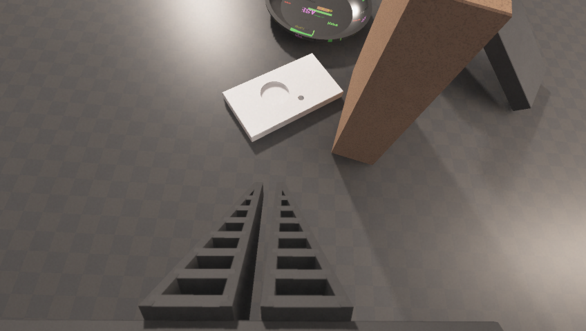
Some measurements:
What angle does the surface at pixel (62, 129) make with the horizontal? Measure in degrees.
0 degrees
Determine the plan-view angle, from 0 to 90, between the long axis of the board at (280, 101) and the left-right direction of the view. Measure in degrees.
33 degrees
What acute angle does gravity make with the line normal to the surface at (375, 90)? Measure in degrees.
90 degrees
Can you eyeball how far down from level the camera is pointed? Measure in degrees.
67 degrees
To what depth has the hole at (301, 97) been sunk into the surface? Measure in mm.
4 millimetres
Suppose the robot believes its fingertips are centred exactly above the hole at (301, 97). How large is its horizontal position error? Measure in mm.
139 millimetres
